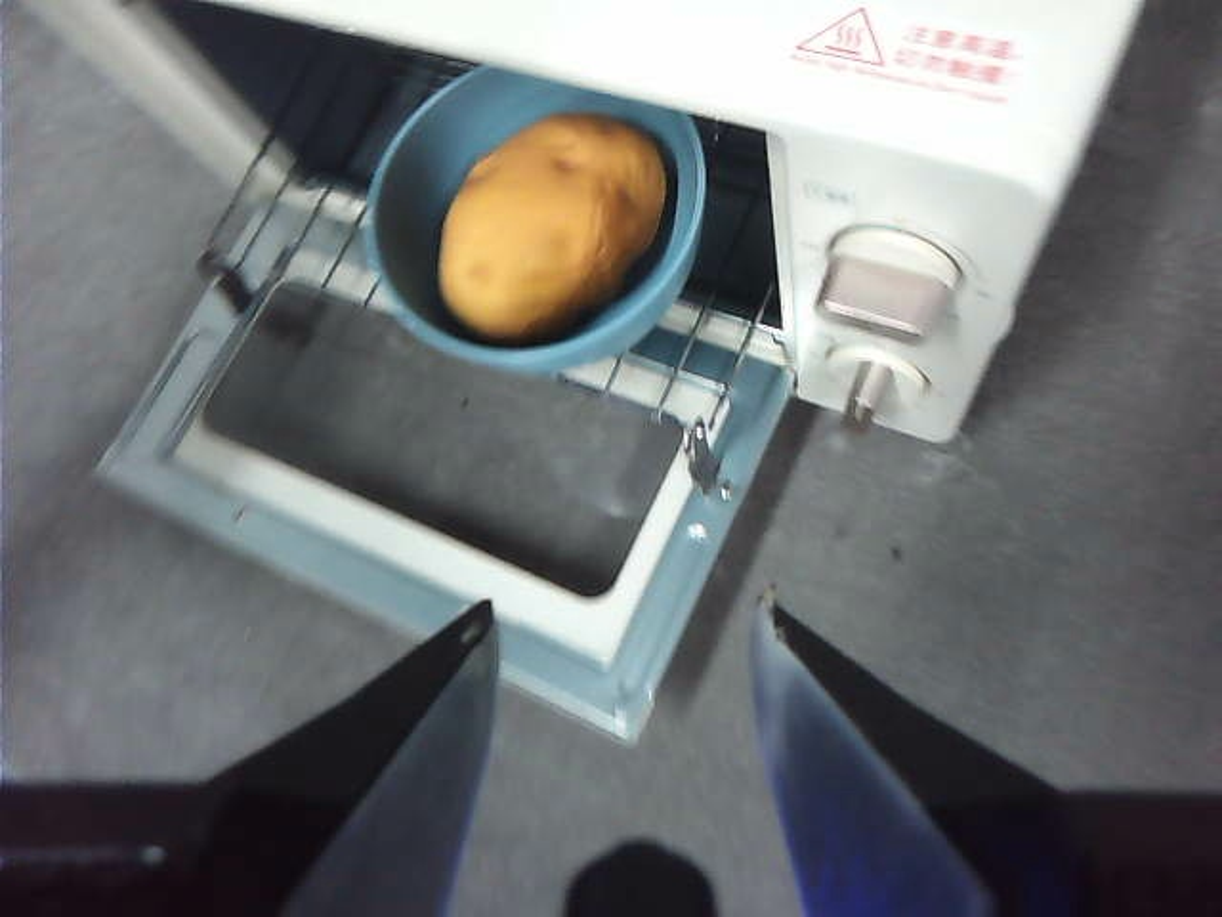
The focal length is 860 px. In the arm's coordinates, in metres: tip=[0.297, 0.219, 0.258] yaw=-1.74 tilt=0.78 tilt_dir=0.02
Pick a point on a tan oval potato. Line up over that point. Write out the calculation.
Tan oval potato: at (550, 224)
Spot straight below the gripper: (724, 745)
Gap right in the image ≈ -0.041 m
Gap up in the image ≈ 0.145 m
Image right, in the arm's axes = (cos(yaw), sin(yaw)) = (cos(-1.74), sin(-1.74)) = (-0.168, -0.986)
Image up, in the arm's axes = (-sin(yaw), cos(yaw)) = (0.986, -0.168)
Move = gap right * image right + gap up * image up = -0.041 * (-0.168, -0.986) + 0.145 * (0.986, -0.168) = (0.150, 0.016) m
Target = tip + move = (0.297, 0.219) + (0.150, 0.016) = (0.447, 0.235) m
Length of the move = sqrt(0.150^2 + 0.016^2) = 0.151 m
Already lined up (within 0.02 m)? 0.151 >= 0.02, so no
